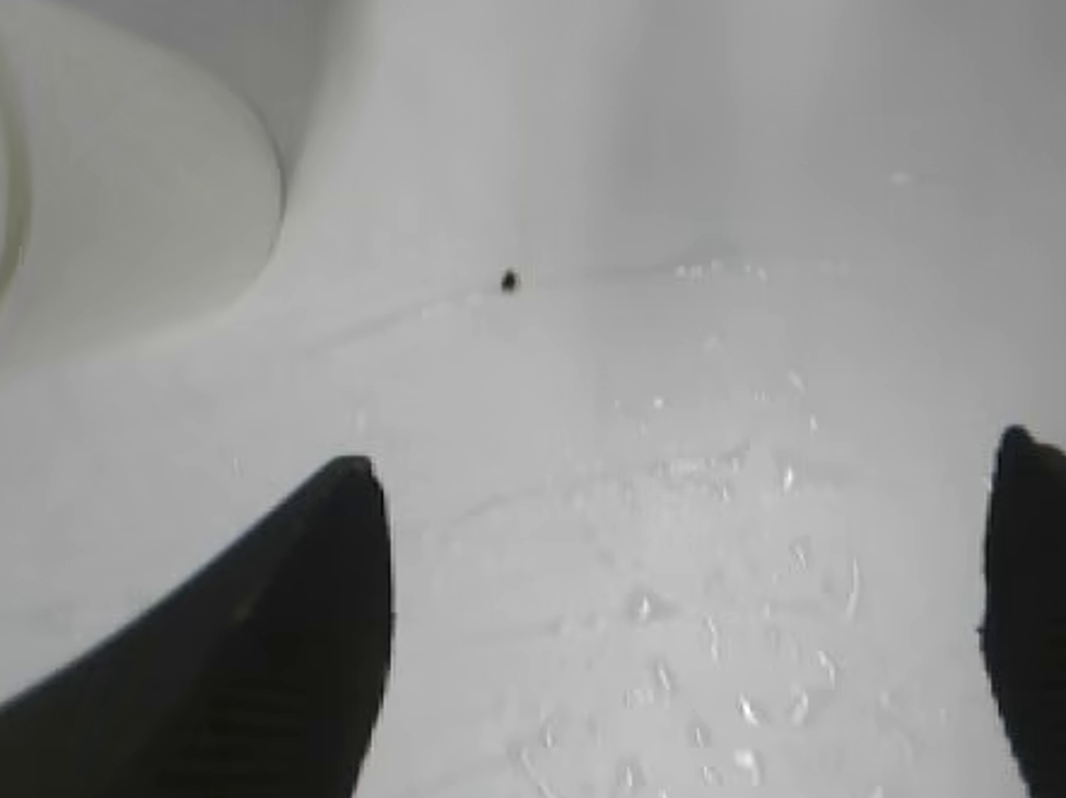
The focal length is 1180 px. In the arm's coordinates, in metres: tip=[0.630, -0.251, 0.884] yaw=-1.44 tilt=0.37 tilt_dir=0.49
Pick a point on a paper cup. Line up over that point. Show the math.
Paper cup: at (100, 184)
Where the gripper would land: (745, 379)
Error right in the image ≈ -0.079 m
Error up in the image ≈ 0.036 m
Image right, in the arm's axes = (cos(yaw), sin(yaw)) = (cos(-1.44), sin(-1.44)) = (0.130, -0.991)
Image up, in the arm's axes = (-sin(yaw), cos(yaw)) = (0.991, 0.130)
Move = error right * image right + error up * image up = -0.079 * (0.130, -0.991) + 0.036 * (0.991, 0.130) = (0.025, 0.083) m
New position = tip + move = (0.630, -0.251) + (0.025, 0.083) = (0.655, -0.168) m
Length of the move = sqrt(0.025^2 + 0.083^2) = 0.087 m
Already lined up (within 0.02 m)? 0.087 >= 0.02, so no
